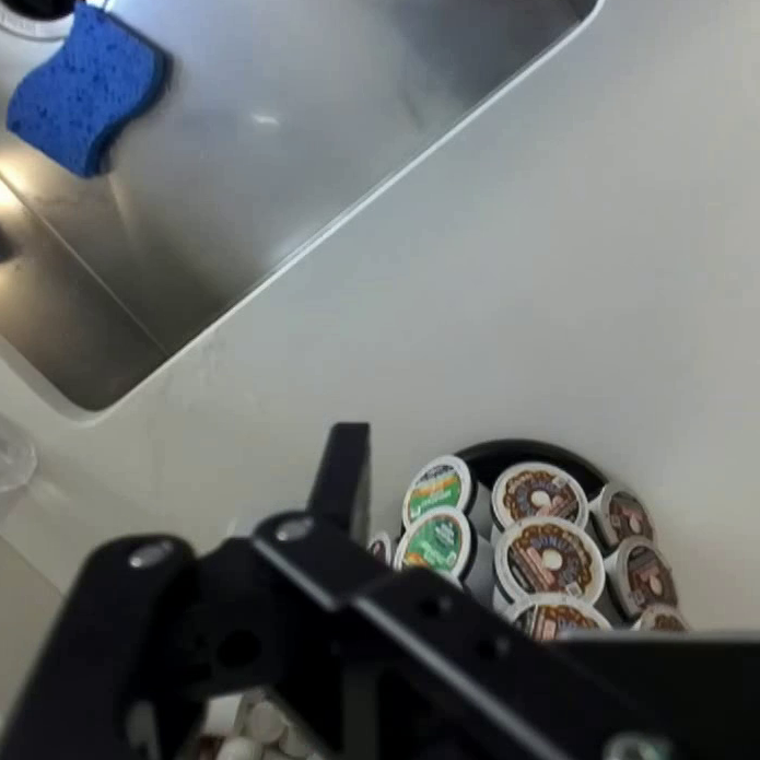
(1) Taking image rows numbered from the bottom, is the row of the blue sponge at column 80, row 96 minus the row of the Donut Shop coffee pod at column 537, row 490 negative or positive?
Solution: Positive.
(2) If you numbered the blue sponge at column 80, row 96 and the Donut Shop coffee pod at column 537, row 490 from right to left, which would get number 1: the blue sponge at column 80, row 96 or the Donut Shop coffee pod at column 537, row 490?
Solution: The Donut Shop coffee pod.
(3) Which way should the blue sponge at column 80, row 96 slide to get farther from the centre of the photo, right or left?
Solution: Left.
